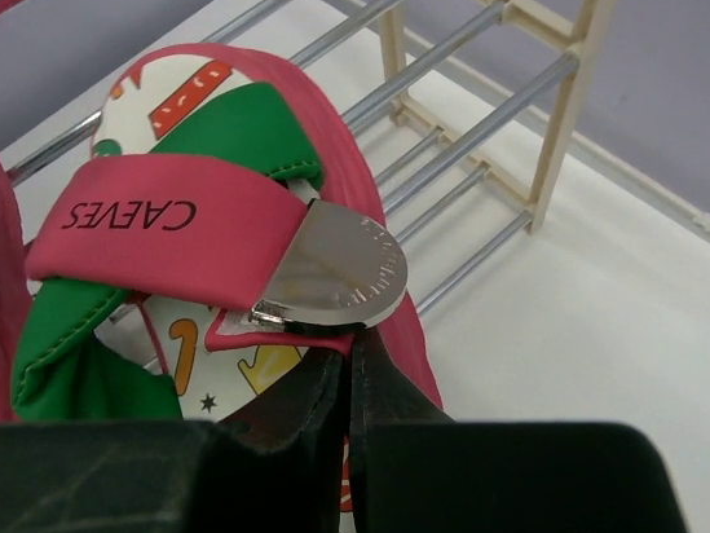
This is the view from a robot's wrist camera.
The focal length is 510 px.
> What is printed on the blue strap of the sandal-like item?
The strap bearing print is pink rather than blue, and it reads "CAEVES".
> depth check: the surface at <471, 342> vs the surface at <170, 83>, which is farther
the surface at <471, 342>
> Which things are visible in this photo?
A sandal-like item, a rack, and gripper fingers.
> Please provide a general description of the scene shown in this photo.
A pink and green item resembling a sandal, with a patterned insole and a silvery rounded piece on its strap, rests on a rack with metal bars and cream-coloured supports. Dark gripper fingers extend from the bottom of the view towards the item. The rack stands on a white surface beside a pale purplish-grey background.
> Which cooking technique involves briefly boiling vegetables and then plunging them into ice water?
Blanching.
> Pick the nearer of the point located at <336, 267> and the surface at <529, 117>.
the point located at <336, 267>
